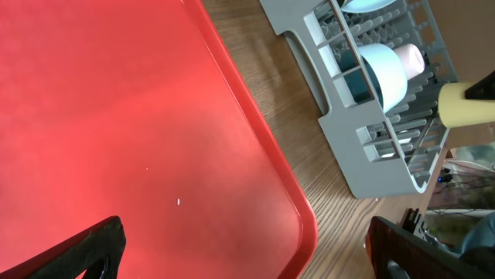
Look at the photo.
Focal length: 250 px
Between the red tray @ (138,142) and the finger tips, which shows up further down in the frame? The finger tips.
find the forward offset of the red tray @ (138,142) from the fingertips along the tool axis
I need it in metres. Around 0.149 metres.
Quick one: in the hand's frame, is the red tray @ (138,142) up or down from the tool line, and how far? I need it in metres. Down 0.038 metres.
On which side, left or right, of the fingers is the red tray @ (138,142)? Left.
